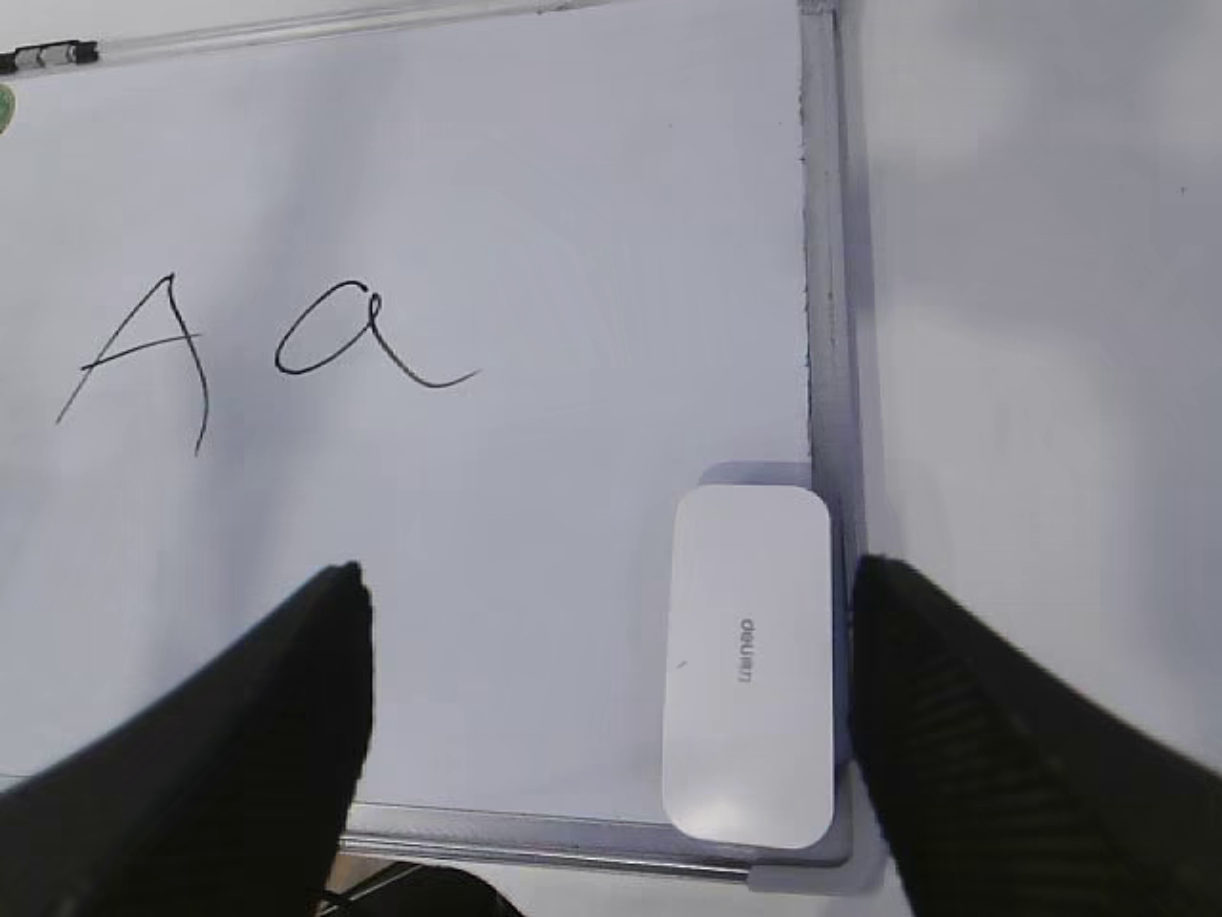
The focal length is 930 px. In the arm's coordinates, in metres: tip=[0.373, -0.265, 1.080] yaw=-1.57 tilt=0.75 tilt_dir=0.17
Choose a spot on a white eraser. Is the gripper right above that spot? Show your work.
White eraser: pixel (751, 660)
Spot straight below the gripper: (693, 687)
Error right in the image ≈ 0.022 m
Error up in the image ≈ 0.009 m
Image right, in the arm's axes = (cos(yaw), sin(yaw)) = (cos(-1.57), sin(-1.57)) = (0.001, -1.000)
Image up, in the arm's axes = (-sin(yaw), cos(yaw)) = (1.000, 0.001)
Move = error right × image right + error up × image up = 0.022 × (0.001, -1.000) + 0.009 × (1.000, 0.001) = (0.009, -0.022) m
Goal = tip + move = (0.373, -0.265) + (0.009, -0.022) = (0.382, -0.287) m
Length of the move = √(0.009² + (-0.022)²) = 0.024 m
Lined up (within 0.02 m)? 0.024 ≥ 0.02, so no
